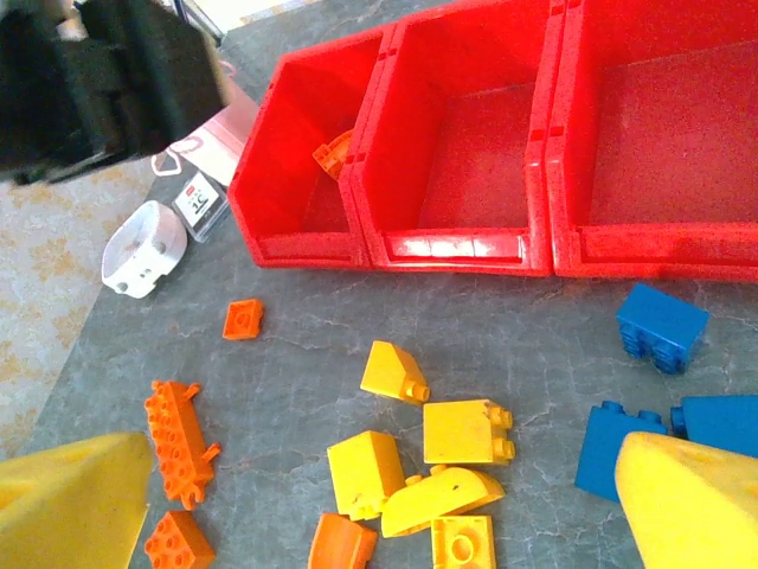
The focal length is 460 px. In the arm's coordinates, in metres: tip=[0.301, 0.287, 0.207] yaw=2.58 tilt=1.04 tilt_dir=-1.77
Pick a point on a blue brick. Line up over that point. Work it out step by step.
Blue brick: at (661, 326)
Going straight down, the gripper lands at: (571, 495)
Gap right in the picture ≈ 0.058 m
Gap up in the picture ≈ 0.065 m
Picture right, in the arm's axes = (cos(yaw), sin(yaw)) = (cos(2.58), sin(2.58)) = (-0.846, 0.533)
Picture up, in the arm's axes = (-sin(yaw), cos(yaw)) = (-0.533, -0.846)
Move = gap right × picture right + gap up × picture up = 0.058 × (-0.846, 0.533) + 0.065 × (-0.533, -0.846) = (-0.084, -0.024) m
Goal = tip + move = (0.301, 0.287) + (-0.084, -0.024) = (0.217, 0.263) m
Length of the move = √((-0.084)² + (-0.024)²) = 0.087 m
Lined up before the move (within 0.02 m)? 0.087 ≥ 0.02, so no
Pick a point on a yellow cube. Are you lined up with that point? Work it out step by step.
Yellow cube: at (464, 432)
Going straight down, the gripper lands at: (571, 495)
Gap right in the picture ≈ -0.044 m
Gap up in the picture ≈ 0.032 m
Picture right, in the arm's axes = (cos(yaw), sin(yaw)) = (cos(2.58), sin(2.58)) = (-0.846, 0.533)
Picture up, in the arm's axes = (-sin(yaw), cos(yaw)) = (-0.533, -0.846)
Move = gap right × picture right + gap up × picture up = -0.044 × (-0.846, 0.533) + 0.032 × (-0.533, -0.846) = (0.020, -0.051) m
Goal = tip + move = (0.301, 0.287) + (0.020, -0.051) = (0.321, 0.236) m
Length of the move = √(0.020² + (-0.051)²) = 0.055 m
Lined up (within 0.02 m)? 0.055 ≥ 0.02, so no
